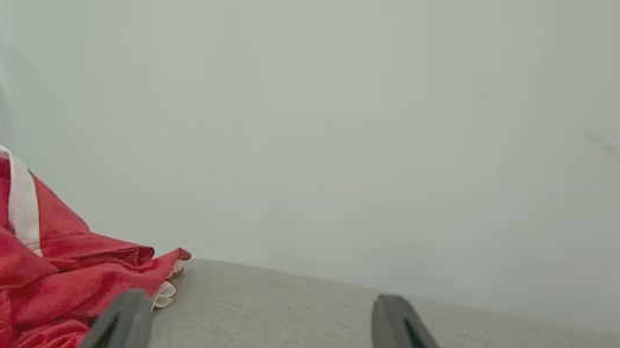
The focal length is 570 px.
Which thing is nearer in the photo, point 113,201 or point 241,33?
point 241,33

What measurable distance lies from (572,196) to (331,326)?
0.27 metres

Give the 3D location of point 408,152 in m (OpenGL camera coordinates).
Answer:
(0.102, 0.021, -0.611)

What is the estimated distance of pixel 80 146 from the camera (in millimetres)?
969

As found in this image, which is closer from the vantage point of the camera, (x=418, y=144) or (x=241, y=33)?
(x=418, y=144)

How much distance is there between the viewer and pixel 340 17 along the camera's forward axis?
611 millimetres

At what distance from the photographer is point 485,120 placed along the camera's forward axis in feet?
1.81

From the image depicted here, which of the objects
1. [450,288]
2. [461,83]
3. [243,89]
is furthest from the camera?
[243,89]

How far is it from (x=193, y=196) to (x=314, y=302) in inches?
17.64

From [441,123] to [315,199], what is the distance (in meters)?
0.19

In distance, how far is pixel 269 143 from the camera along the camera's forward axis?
717 mm

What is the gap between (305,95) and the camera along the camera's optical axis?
664 millimetres

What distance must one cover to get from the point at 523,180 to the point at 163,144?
0.51m

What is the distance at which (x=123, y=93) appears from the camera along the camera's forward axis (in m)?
0.85

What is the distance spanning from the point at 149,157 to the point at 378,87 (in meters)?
0.42

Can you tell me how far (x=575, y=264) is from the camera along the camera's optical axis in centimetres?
54.2

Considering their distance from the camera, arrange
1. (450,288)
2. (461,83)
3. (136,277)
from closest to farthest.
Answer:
(136,277) < (461,83) < (450,288)

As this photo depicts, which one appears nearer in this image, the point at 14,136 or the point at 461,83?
the point at 461,83

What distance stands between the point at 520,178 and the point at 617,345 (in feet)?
0.73

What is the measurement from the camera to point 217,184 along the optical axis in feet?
2.62

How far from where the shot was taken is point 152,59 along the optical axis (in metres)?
0.80

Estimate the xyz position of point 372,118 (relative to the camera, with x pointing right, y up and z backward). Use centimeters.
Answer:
(6.6, 5.8, -62.1)

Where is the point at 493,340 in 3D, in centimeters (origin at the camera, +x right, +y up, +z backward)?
(11.5, -10.6, -35.8)
